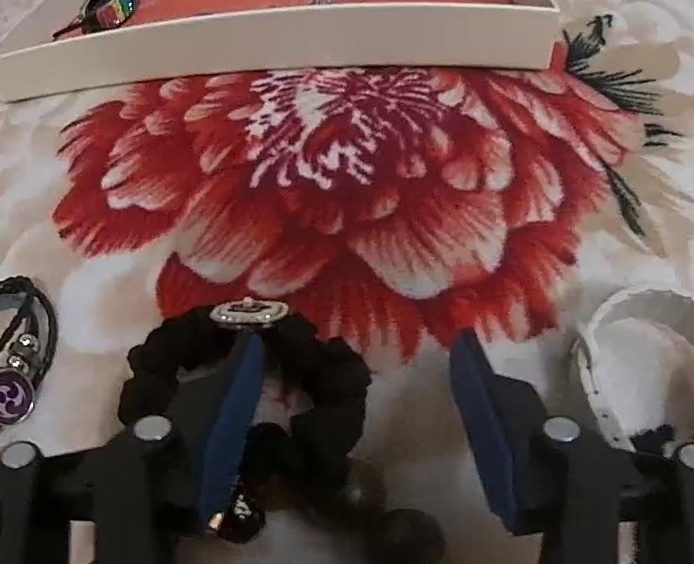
Give me the range from the camera to the spot at (273, 148). I need it in mm. Digits only.
Answer: 183
How far does the camera sit from the spot at (210, 109) in mm? Digits only.
Answer: 200
What's the z-distance of the spot at (385, 364) from the camera in mm? Digits only.
Answer: 135
